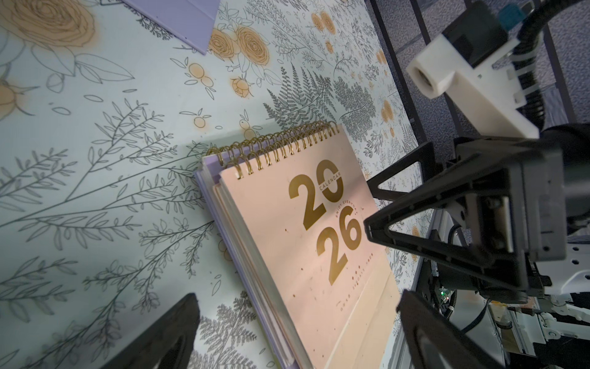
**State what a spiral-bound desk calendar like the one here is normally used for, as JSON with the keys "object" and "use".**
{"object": "desk calendar", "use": "keeping track of dates and planning events"}

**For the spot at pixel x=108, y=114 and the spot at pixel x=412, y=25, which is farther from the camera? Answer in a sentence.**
The spot at pixel x=412, y=25 sits farther back.

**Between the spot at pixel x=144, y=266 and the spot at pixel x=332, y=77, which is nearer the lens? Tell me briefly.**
The spot at pixel x=144, y=266.

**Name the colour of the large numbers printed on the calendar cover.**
The large numbers on the cover are gold.

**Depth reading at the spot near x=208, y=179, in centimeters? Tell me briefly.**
12.7 centimeters or so.

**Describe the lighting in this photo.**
The lighting is rather dim and uneven, with the corners of the photo darker than the middle.

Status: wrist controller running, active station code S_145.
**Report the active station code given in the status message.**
The active station code is S_145.

